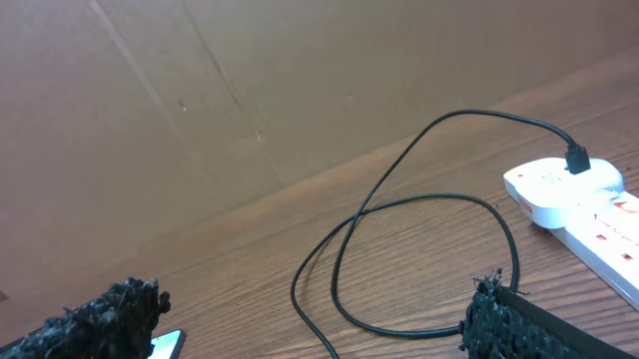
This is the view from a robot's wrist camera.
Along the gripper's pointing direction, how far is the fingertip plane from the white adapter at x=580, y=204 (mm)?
about 153 millimeters
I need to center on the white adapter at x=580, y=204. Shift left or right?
right
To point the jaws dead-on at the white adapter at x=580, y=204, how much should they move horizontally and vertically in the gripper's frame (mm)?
right: 209 millimeters / down: 54 millimeters
